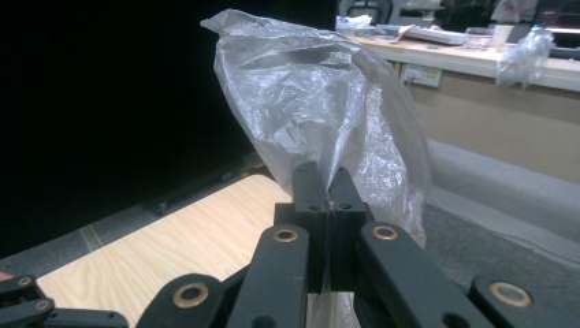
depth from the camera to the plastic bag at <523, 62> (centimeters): 109.4
